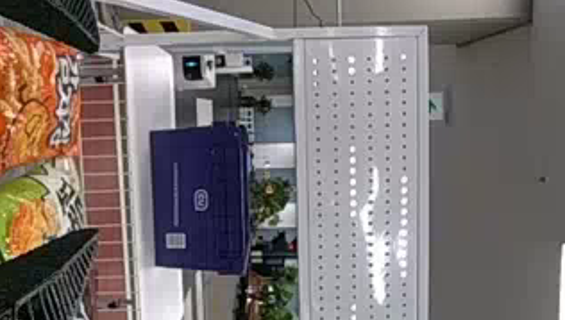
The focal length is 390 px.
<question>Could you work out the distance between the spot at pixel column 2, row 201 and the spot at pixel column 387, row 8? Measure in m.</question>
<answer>Around 2.15 m.</answer>
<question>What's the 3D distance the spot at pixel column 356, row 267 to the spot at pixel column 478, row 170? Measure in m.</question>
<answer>Around 2.24 m.</answer>
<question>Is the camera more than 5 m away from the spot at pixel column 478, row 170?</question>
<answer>No.</answer>
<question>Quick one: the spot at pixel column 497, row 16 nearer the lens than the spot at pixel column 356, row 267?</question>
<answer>No.</answer>
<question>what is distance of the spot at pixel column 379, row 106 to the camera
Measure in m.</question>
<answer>Around 0.87 m.</answer>
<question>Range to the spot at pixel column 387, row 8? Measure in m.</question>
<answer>Around 2.15 m.</answer>
